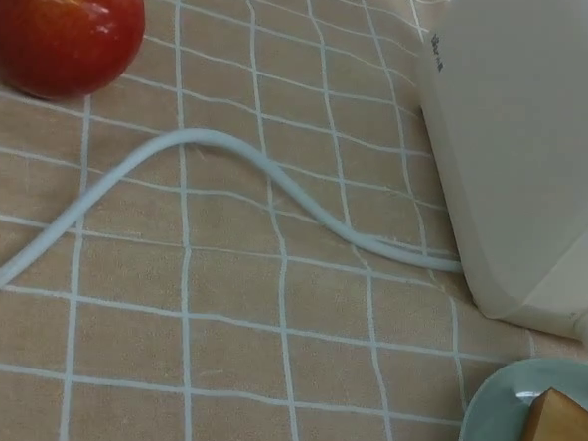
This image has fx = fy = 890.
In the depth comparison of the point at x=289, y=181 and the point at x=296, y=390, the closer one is the point at x=296, y=390.
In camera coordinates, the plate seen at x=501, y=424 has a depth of 434 mm.
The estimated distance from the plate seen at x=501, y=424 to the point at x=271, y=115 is 213 mm.
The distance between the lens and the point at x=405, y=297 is 463 mm.
